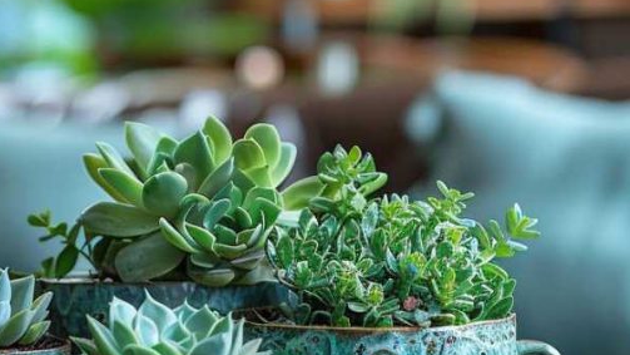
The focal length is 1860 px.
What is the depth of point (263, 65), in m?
5.820
